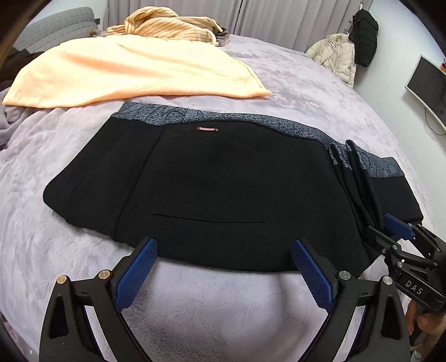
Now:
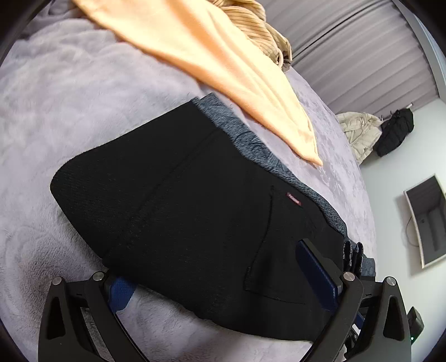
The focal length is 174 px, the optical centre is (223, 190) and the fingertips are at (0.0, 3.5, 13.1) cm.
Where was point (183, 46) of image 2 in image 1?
[103, 85]
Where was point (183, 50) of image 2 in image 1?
[104, 88]
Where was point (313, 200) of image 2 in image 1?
[240, 120]
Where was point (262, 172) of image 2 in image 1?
[172, 127]
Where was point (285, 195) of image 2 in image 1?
[194, 130]
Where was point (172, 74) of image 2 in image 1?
[103, 107]
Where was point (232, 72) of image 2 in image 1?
[145, 77]
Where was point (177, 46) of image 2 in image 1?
[99, 88]
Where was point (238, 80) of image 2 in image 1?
[152, 78]
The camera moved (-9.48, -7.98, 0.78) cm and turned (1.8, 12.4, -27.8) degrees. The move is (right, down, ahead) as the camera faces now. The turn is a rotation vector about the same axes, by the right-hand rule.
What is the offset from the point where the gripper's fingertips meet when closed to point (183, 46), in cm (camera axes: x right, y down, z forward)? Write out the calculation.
Match in image 1: (103, 85)
Lens distortion: too large to triangulate
Depth by eye ≈ 18.6 cm
Right of the camera ≈ -6.0 cm
Down from the camera ≈ -21.5 cm
Offset = (right, down, depth) - fingertips = (-6.0, -21.5, 18.6) - (0.0, 3.5, 13.1) = (-6.0, -25.0, 5.5) cm
Between the fingers? no
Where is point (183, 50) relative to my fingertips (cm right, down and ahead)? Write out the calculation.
Match in image 1: (104, 88)
Lens distortion: too large to triangulate
Depth by eye ≈ 18.5 cm
Right of the camera ≈ -5.8 cm
Down from the camera ≈ -20.3 cm
Offset = (right, down, depth) - fingertips = (-5.8, -20.3, 18.5) - (0.0, 3.5, 13.1) = (-5.8, -23.8, 5.4) cm
Between the fingers? no
